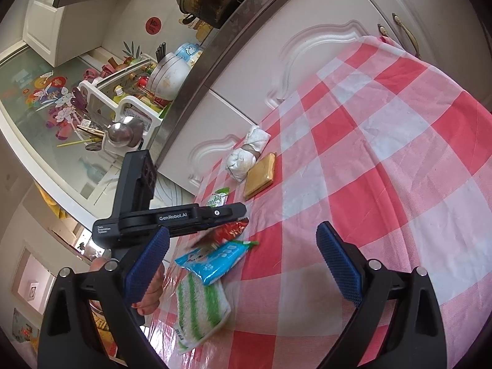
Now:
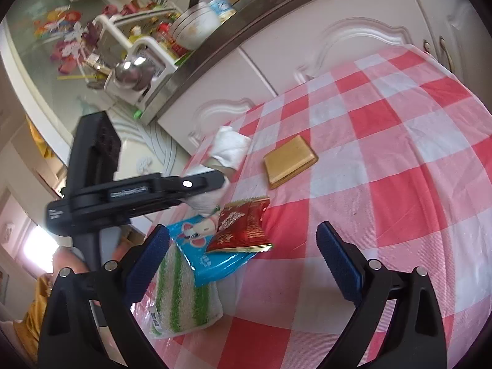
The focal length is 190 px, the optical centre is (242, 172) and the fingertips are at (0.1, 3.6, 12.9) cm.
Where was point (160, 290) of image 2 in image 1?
[181, 312]
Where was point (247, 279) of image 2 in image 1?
[240, 297]
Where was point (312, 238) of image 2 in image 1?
[286, 255]
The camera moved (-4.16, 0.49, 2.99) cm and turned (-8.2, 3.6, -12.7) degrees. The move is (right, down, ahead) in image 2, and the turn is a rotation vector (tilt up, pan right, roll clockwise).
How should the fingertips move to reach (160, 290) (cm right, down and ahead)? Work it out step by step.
In image 1: (181, 312)
Lens distortion: too large to triangulate
Estimated depth ≈ 17.6 cm
Right of the camera ≈ -9.6 cm
Down from the camera ≈ 13.9 cm
From the fingertips = (right, down, depth) − fingertips = (-9.6, 13.9, 17.6) − (0.1, 3.6, 12.9) = (-9.7, 10.3, 4.7) cm
Between the fingers? no
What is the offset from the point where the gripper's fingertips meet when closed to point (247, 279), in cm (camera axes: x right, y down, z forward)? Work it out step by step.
In image 1: (240, 297)
Lens distortion: too large to triangulate
Estimated depth ≈ 15.0 cm
Right of the camera ≈ 0.4 cm
Down from the camera ≈ 9.5 cm
From the fingertips = (right, down, depth) − fingertips = (0.4, 9.5, 15.0) − (0.1, 3.6, 12.9) = (0.3, 5.9, 2.1) cm
Between the fingers? no
